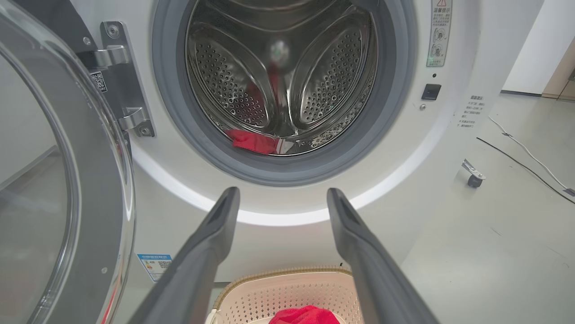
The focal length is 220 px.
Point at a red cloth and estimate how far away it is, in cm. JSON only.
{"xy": [254, 142], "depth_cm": 37.4}
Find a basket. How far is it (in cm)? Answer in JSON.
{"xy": [266, 293], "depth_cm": 39.6}
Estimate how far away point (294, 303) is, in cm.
41.8
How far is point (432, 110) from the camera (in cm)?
29.7
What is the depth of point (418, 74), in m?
0.27
